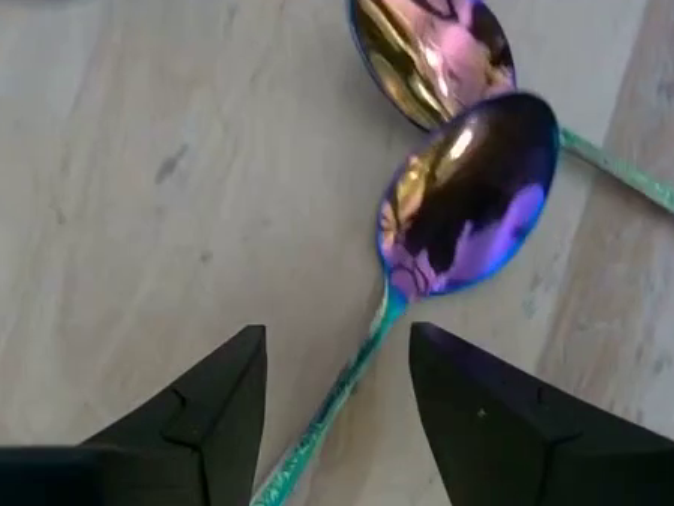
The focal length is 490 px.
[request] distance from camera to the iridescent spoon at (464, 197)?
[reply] Depth: 11.2 centimetres.
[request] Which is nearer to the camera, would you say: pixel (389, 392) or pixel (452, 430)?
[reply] Pixel (452, 430), I think.
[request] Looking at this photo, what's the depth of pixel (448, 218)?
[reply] Looks like 11.4 centimetres.
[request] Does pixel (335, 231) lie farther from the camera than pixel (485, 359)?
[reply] yes
